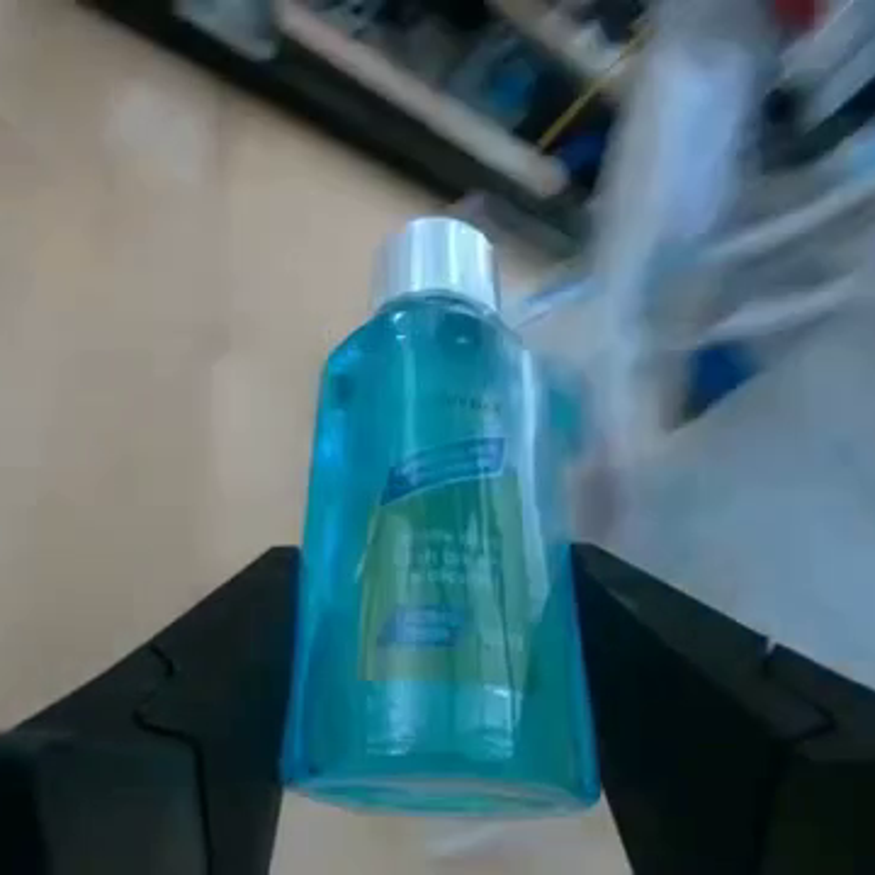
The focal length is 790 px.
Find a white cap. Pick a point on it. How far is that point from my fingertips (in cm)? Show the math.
Where the fingertips would meet: at (428, 575), depth ≈ 10.9 cm
White cap: at (438, 261), depth ≈ 11.9 cm
Ahead = object depth - fingertip depth = 11.9 - 10.9 = 1.0 cm
Right of the fingertips ≈ 0.3 cm
Down from the fingertips ≈ -4.6 cm
Straight-line distance = √(ahead² + right² + down²) = √(1.0² + 0.3² + (-4.6)²) = 4.7 cm
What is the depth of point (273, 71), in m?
0.405
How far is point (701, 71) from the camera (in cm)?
22.0
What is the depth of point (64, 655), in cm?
16.9
